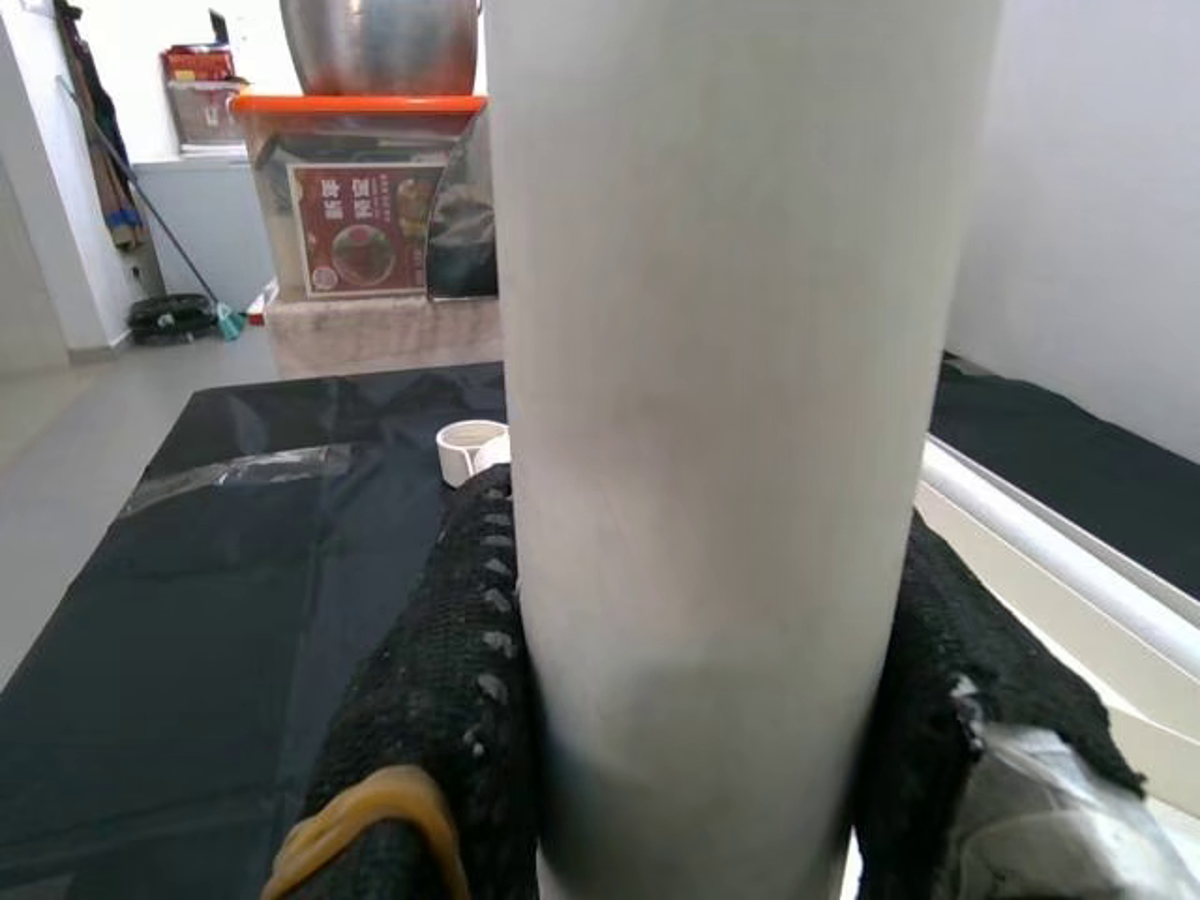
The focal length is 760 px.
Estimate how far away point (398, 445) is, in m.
0.59
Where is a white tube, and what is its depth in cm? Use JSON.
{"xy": [732, 179], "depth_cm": 5.2}
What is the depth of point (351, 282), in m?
1.03
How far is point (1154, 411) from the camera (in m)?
0.61
